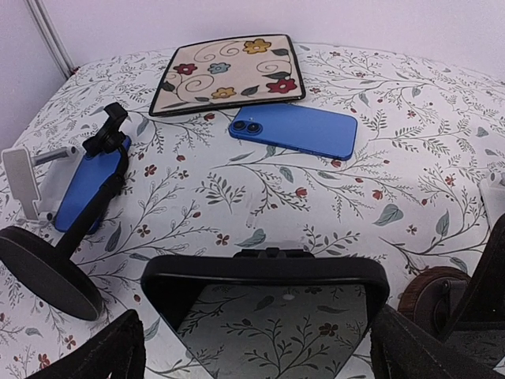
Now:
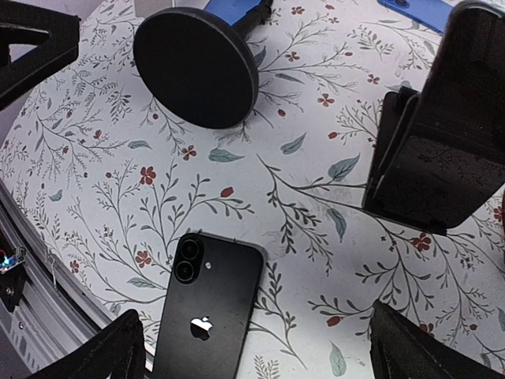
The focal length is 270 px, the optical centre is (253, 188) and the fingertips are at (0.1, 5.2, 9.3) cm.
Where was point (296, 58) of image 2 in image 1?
[147, 233]
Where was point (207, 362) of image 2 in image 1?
out of view
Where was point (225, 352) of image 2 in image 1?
out of view
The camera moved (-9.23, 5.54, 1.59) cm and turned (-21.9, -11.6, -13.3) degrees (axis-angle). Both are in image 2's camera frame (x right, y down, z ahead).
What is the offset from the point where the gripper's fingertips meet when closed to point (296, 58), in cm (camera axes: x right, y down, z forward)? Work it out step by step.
In image 1: (147, 233)
Lens distortion: too large to triangulate
Depth by eye ≈ 24.6 cm
Right of the camera ≈ 4.3 cm
Down from the camera ≈ -12.9 cm
From the fingertips = (right, down, depth) - fingertips = (4.3, -12.9, 24.6) - (0.1, 5.2, 9.3) = (4.2, -18.1, 15.3) cm
Between the fingers? no
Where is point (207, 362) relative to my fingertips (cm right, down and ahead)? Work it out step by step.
In image 1: out of view, so can't triangulate
Depth by eye ≈ 17.9 cm
Right of the camera ≈ -3.6 cm
Down from the camera ≈ 13.7 cm
From the fingertips = (right, down, depth) - fingertips = (-3.6, 13.7, 17.9) - (0.1, 5.2, 9.3) = (-3.7, 8.5, 8.6) cm
Between the fingers? no
